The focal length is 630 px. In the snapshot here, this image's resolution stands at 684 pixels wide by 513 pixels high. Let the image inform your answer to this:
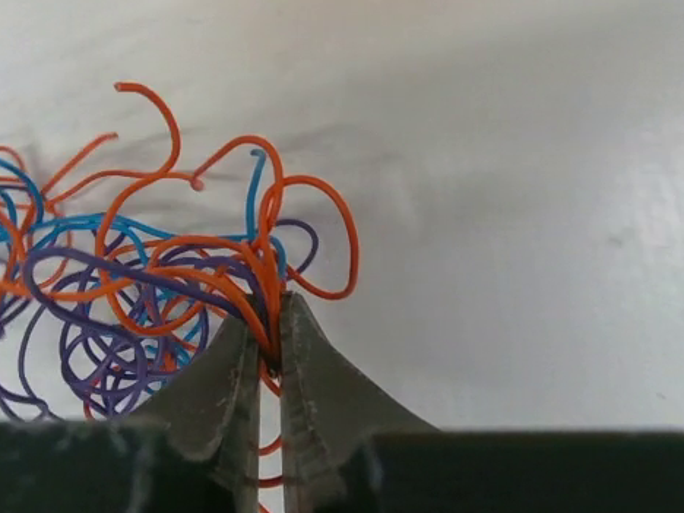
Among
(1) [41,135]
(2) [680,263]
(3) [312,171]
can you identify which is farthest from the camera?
(1) [41,135]

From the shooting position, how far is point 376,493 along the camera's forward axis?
31 mm

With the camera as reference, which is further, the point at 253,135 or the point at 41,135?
the point at 41,135

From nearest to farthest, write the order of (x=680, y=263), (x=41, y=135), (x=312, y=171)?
(x=680, y=263) → (x=312, y=171) → (x=41, y=135)

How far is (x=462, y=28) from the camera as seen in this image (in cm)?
18.0

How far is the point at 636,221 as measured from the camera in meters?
0.17

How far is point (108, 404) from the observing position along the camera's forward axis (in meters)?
0.21

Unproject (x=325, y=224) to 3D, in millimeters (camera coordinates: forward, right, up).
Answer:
(196, -7, 11)

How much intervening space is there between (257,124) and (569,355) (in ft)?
0.38

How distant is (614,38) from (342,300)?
104mm

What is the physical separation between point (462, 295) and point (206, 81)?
0.349 ft

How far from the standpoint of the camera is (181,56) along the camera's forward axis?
20.3 centimetres

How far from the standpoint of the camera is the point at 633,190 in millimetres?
174

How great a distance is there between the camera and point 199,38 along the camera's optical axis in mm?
200

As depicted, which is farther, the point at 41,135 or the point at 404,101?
the point at 41,135

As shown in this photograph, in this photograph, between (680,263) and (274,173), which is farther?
(274,173)

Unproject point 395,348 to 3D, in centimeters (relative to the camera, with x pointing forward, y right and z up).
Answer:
(19.5, 1.5, -2.7)

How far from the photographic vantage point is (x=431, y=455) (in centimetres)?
3.2

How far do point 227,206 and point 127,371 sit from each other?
64mm

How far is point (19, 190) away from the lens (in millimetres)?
224

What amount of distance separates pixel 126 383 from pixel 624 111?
17.1cm

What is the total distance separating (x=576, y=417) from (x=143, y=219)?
14.9 cm

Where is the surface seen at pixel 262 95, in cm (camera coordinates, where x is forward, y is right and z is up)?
(19.7, -2.7, 5.2)
